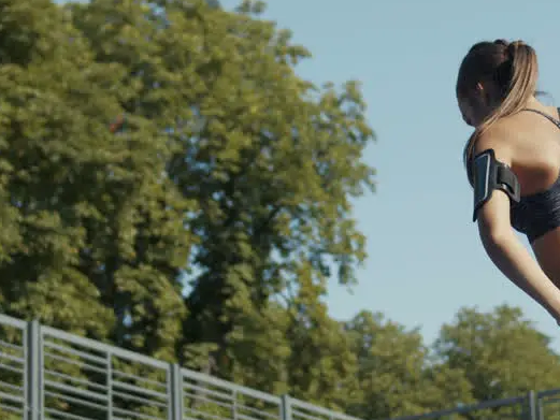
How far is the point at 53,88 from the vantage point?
2194 cm

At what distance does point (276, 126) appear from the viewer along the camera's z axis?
25.5 meters

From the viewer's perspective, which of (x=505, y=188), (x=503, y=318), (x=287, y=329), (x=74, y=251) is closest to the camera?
(x=505, y=188)

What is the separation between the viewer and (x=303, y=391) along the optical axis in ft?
82.1

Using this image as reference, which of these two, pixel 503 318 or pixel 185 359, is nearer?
pixel 185 359

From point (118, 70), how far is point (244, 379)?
5.72m

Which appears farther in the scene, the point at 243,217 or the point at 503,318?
the point at 503,318

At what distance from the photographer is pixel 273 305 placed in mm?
24493

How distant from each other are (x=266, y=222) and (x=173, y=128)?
242 cm

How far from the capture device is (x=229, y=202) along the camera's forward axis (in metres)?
25.4

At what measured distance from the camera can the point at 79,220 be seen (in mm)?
21408

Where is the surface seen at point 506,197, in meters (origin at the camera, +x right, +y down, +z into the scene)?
(0.44, -0.02, 2.65)

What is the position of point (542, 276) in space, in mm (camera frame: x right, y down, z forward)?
(482, 123, 2507)

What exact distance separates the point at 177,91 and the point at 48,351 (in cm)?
772

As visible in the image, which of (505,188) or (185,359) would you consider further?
(185,359)

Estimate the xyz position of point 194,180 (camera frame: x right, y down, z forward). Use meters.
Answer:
(-1.54, -0.53, 25.10)

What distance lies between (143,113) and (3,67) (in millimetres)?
4115

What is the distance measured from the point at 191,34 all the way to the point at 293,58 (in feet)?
9.88

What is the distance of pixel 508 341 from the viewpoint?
40.6 meters

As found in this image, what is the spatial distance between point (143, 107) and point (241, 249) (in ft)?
10.1

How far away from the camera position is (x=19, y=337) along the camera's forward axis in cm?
2014

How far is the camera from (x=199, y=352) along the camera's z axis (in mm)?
23425

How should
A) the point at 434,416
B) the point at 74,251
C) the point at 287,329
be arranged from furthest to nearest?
the point at 287,329, the point at 74,251, the point at 434,416
